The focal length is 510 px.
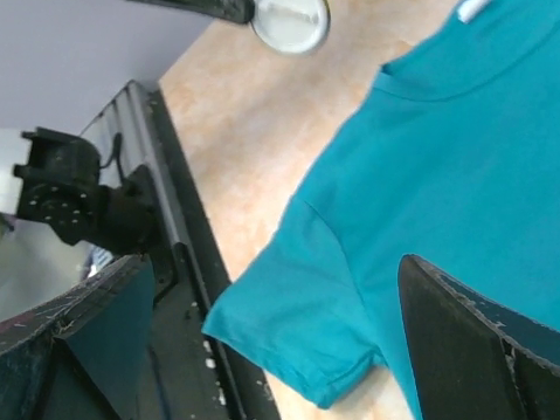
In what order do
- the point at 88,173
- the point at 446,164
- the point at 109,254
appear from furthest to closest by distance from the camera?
the point at 109,254 > the point at 88,173 > the point at 446,164

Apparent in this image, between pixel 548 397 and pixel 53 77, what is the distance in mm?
793

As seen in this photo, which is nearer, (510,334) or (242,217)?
(510,334)

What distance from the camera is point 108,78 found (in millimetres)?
764

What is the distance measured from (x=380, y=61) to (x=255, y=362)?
0.279 meters

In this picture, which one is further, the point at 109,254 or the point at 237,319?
the point at 109,254

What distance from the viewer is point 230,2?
246 mm

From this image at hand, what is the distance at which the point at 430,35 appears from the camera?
1.379 ft

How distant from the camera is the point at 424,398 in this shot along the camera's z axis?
4.82 inches

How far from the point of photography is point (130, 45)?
74.2cm

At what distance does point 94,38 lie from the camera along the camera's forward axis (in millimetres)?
717

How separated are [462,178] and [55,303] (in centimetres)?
30.2

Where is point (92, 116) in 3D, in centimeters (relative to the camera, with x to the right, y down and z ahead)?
(-29.4, -14.7, 79.4)

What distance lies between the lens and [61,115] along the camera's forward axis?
777 mm

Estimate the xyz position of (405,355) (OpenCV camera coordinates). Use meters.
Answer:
(0.076, 0.088, 0.308)

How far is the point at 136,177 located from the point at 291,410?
36.5 cm

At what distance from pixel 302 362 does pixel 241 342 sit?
56mm

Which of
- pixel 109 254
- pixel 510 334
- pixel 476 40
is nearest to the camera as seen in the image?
pixel 510 334

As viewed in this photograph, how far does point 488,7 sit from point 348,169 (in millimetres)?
169

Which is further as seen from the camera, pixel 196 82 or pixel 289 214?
pixel 196 82

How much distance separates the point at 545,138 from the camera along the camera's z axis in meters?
0.323

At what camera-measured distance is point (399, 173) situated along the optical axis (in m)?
0.381

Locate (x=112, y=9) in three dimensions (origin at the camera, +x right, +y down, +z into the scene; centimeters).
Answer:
(-23.4, -28.0, 70.0)
